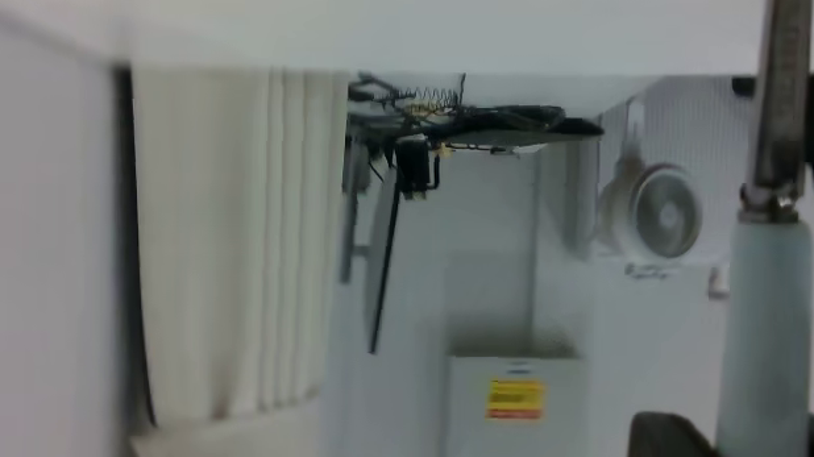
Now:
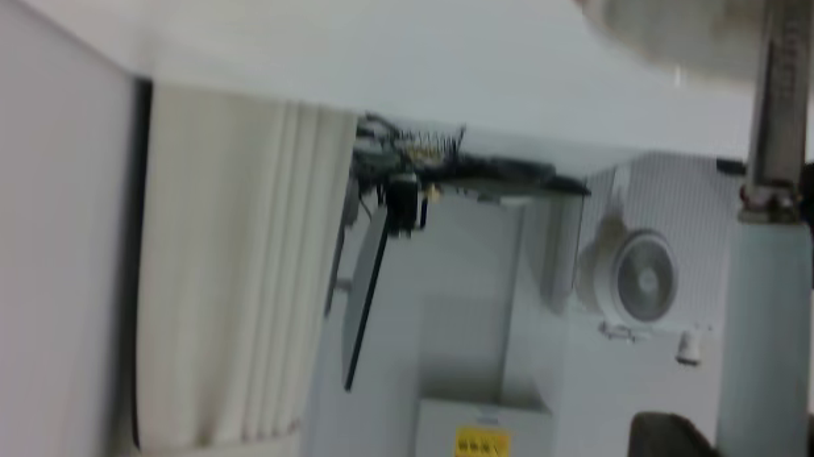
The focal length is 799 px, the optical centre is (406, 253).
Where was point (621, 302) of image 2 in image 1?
[642, 241]
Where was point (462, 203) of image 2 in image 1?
[475, 157]
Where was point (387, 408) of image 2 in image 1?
[419, 368]
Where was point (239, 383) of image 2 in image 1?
[249, 355]
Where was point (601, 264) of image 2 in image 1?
[618, 205]
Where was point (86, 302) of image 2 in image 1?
[85, 286]
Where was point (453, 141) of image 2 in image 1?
[455, 93]
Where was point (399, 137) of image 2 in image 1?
[399, 96]
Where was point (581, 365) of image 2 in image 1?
[609, 308]
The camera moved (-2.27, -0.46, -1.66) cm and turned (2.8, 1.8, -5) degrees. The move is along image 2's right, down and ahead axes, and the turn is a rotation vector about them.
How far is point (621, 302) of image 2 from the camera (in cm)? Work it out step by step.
In image 1: (642, 241)
Lens distortion: small
Without the rotation = (642, 241) rotated by (-2.8, -1.8, 5) degrees = (614, 299)
Shift in x = 614 - 621 = -7 px, too small to triangulate
Estimated depth ≈ 231.6 cm
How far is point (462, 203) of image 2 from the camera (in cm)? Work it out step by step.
In image 1: (475, 157)
Lens distortion: small
Without the rotation = (475, 157) rotated by (-2.8, -1.8, 5) degrees = (456, 202)
Shift in x = 456 - 462 = -6 px, too small to triangulate
Estimated depth ≈ 340.3 cm
